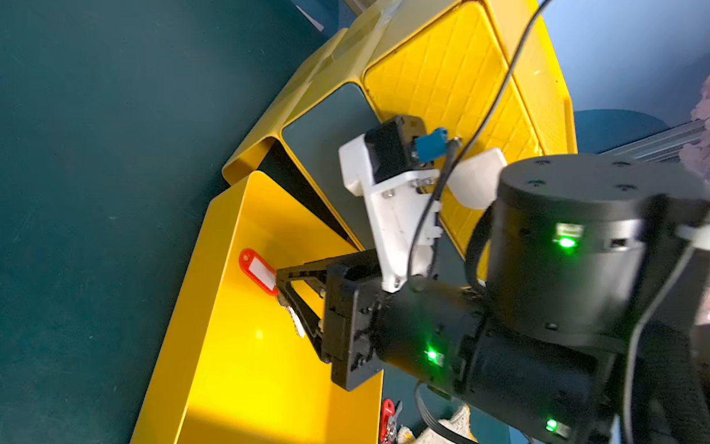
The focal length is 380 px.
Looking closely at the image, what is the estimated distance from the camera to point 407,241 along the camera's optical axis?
218mm

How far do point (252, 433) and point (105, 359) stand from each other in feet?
0.407

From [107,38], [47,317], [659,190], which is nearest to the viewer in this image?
[659,190]

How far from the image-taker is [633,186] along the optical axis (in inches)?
5.77

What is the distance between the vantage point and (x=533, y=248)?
0.487ft

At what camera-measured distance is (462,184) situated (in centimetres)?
25.8

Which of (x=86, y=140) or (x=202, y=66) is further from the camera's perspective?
(x=202, y=66)

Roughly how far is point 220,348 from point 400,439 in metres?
0.252

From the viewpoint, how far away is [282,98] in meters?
0.359

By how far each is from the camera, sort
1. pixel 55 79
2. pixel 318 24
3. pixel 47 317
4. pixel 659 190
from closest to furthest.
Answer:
1. pixel 659 190
2. pixel 47 317
3. pixel 55 79
4. pixel 318 24

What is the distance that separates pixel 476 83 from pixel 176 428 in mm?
246

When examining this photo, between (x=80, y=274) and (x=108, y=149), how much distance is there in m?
0.083

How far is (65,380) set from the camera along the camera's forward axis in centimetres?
19.0

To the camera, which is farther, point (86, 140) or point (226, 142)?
point (226, 142)

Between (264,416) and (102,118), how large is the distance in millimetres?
240

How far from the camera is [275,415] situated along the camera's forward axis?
0.979ft

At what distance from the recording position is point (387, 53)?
0.238 metres

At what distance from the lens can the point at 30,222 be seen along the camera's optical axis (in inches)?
7.64

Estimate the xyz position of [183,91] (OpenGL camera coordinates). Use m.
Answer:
(-0.142, 0.099, -0.301)

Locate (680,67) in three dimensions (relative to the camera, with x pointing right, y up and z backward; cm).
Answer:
(46.3, 20.7, -65.0)

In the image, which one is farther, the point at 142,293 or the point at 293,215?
the point at 293,215

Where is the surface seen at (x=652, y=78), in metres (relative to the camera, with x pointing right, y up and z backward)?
(0.440, 0.200, -0.668)

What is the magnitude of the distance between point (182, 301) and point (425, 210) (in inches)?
6.69
